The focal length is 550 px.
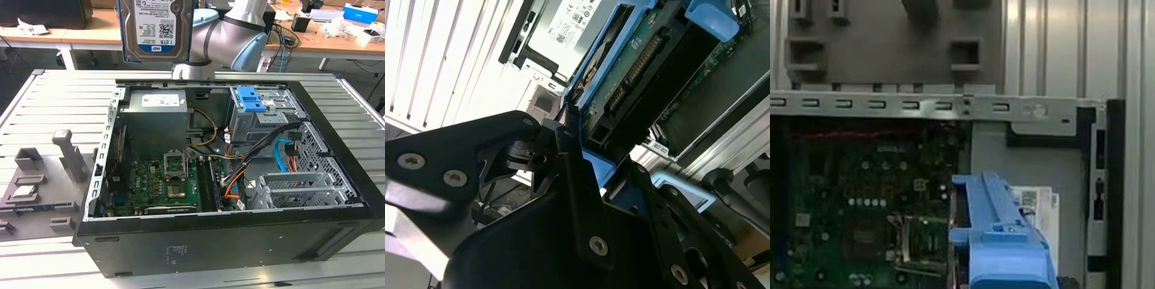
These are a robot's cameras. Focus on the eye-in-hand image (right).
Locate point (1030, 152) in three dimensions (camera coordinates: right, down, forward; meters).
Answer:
(0.047, 0.005, 0.382)

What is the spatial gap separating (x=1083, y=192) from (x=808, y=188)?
26.7 centimetres

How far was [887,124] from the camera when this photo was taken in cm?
52.0

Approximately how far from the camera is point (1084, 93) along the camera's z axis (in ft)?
1.77

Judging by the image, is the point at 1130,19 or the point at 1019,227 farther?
the point at 1130,19

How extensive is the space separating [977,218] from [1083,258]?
0.782ft

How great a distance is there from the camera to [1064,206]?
383 mm

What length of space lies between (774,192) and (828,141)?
6.7 centimetres

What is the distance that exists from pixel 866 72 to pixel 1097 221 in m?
0.27

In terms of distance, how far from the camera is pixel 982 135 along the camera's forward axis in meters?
0.38

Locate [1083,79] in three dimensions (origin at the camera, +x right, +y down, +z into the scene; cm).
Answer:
(11.9, -6.4, 54.0)

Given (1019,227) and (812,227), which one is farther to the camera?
(812,227)

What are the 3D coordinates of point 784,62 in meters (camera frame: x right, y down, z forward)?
(-0.161, -0.074, 0.495)

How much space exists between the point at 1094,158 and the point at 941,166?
0.603 ft

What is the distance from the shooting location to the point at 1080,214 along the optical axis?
1.257 ft

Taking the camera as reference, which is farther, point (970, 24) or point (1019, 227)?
point (970, 24)

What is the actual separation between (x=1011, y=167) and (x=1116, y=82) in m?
0.21

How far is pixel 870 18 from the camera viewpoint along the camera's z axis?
1.721ft

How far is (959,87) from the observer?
1.748 ft

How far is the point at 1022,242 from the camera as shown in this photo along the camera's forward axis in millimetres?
138

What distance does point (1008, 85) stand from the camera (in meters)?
0.54
